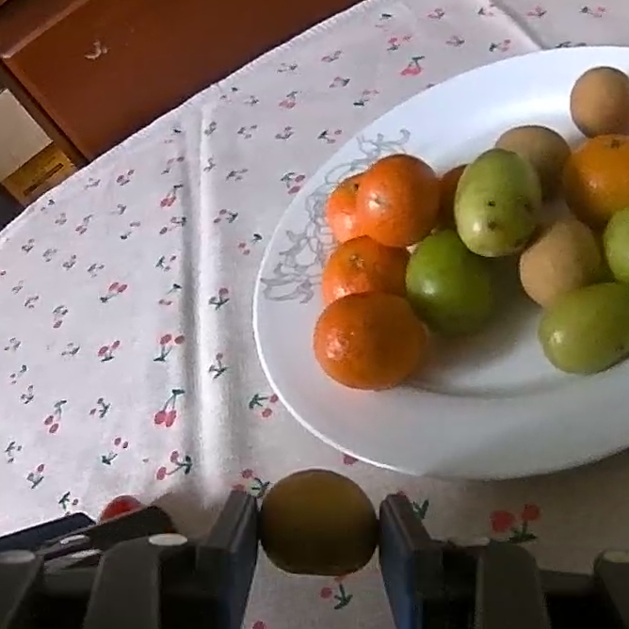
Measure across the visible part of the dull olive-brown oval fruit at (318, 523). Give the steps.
Actual span ≈ 2.1 cm
Opposite edges: (318, 470), (318, 574)
Span in pixels = 574 − 470 = 104 px
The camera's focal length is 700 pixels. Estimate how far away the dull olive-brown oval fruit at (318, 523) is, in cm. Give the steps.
Depth = focal length × actual span / span in pixels = 700 × 2.1 / 104 = 14.1 cm
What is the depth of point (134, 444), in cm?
27.6
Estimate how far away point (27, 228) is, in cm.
45.8
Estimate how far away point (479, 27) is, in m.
0.340
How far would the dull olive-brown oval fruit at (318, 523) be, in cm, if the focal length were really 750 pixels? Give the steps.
Depth = focal length × actual span / span in pixels = 750 × 2.1 / 104 = 15.1 cm
